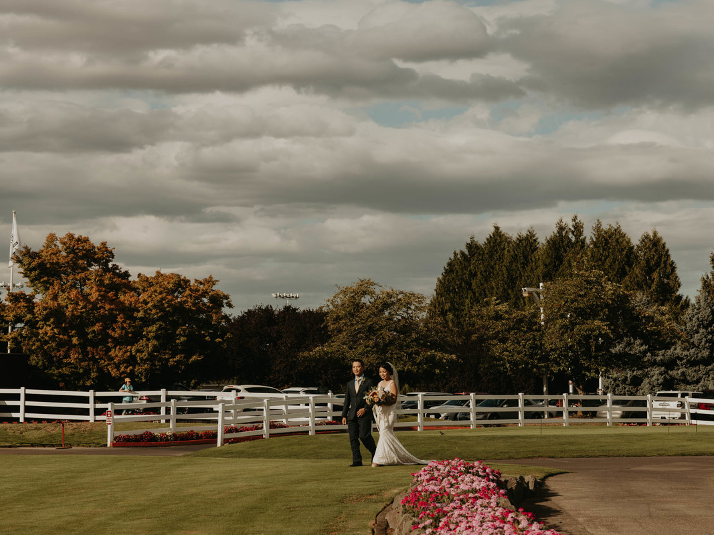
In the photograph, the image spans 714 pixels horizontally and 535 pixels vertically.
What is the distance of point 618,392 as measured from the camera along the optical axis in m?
54.4

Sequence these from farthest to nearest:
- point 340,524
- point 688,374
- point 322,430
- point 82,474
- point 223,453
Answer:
1. point 688,374
2. point 322,430
3. point 223,453
4. point 82,474
5. point 340,524

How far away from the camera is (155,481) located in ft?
48.0

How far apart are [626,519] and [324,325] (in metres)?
45.0

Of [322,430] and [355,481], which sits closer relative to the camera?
[355,481]

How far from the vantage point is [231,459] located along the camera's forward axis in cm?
1868

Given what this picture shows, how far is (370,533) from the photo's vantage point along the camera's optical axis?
9.71m

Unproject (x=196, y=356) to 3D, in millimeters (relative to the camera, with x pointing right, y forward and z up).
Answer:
(-8405, 46176, -4642)

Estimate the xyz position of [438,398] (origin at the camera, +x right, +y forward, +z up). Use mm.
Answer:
(2683, 28913, -4322)

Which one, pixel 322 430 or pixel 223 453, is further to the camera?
pixel 322 430

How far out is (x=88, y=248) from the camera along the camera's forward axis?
4886cm

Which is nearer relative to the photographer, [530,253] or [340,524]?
[340,524]

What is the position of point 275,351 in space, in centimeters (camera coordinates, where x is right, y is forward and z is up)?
(-573, 6190, -590)

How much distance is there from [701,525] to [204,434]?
17973 mm

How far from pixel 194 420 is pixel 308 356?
1475cm

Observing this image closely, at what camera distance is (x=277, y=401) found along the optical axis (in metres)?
26.3

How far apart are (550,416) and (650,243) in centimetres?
2037

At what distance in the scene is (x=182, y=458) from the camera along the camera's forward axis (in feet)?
63.1

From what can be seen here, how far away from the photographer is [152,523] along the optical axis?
10.5 metres

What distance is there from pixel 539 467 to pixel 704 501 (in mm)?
4486

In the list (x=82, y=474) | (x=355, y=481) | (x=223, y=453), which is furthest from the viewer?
(x=223, y=453)

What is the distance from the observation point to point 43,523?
1078 centimetres

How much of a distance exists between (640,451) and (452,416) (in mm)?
16437
